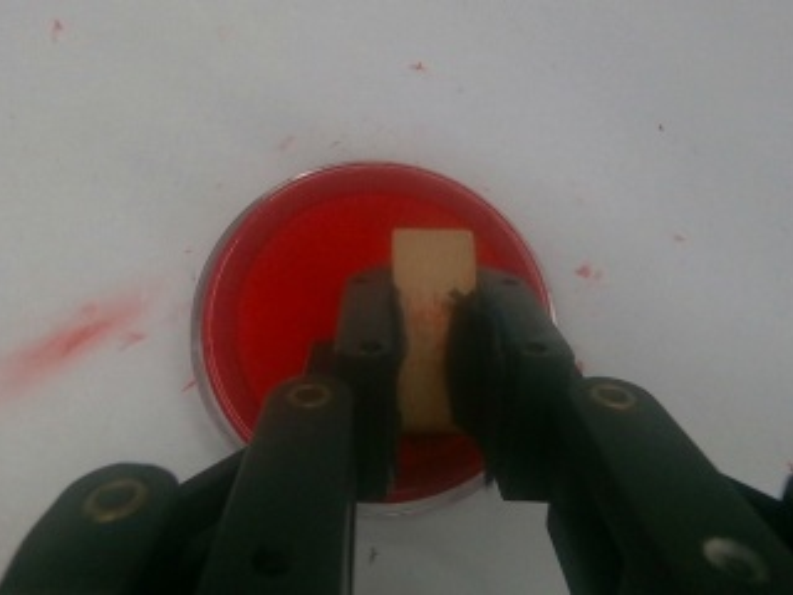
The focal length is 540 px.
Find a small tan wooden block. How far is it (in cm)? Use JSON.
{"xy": [434, 266], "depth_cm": 9.3}
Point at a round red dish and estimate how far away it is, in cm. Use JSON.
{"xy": [308, 236], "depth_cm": 12.2}
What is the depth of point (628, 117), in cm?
15.9
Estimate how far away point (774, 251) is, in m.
0.150
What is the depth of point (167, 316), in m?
0.127
